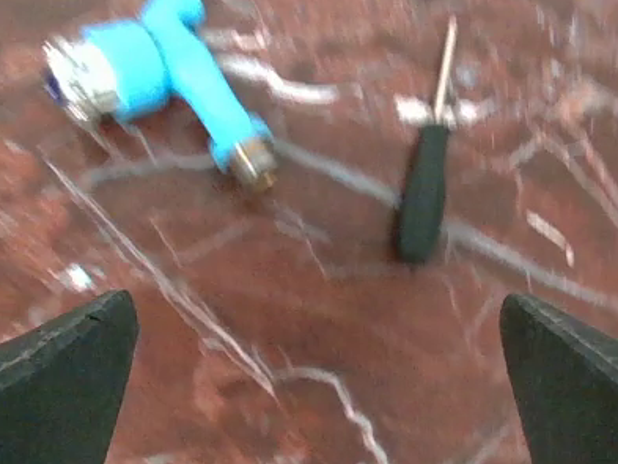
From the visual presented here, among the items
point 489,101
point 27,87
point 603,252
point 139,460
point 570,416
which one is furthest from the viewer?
point 489,101

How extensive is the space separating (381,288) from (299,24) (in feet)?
0.474

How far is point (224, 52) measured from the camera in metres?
0.303

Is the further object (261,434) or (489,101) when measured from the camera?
(489,101)

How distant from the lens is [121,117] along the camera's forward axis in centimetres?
26.5

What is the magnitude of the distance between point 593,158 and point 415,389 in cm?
16.1

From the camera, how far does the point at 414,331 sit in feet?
0.877

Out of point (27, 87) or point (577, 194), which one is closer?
point (27, 87)

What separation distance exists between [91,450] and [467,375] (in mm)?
181

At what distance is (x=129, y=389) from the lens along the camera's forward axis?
0.782 ft

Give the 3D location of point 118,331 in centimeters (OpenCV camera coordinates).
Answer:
(-4.2, 2.2, 13.8)

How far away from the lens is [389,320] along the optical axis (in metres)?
0.267

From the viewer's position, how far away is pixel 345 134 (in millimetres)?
298

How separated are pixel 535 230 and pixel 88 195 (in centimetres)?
20.7

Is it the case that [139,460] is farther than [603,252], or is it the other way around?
[603,252]

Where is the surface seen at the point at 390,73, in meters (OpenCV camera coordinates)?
(0.042, -0.082, 0.317)

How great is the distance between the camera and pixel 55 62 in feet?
0.798

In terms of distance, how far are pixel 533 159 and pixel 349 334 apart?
136 mm

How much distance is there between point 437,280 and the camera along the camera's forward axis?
10.95 inches

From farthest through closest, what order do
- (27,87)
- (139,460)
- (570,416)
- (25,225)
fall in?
(27,87) → (25,225) → (139,460) → (570,416)

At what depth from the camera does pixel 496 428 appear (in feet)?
0.844

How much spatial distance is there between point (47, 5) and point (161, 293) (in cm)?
15.4

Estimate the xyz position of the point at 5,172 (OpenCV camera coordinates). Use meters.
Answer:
(-0.128, -0.025, 0.262)
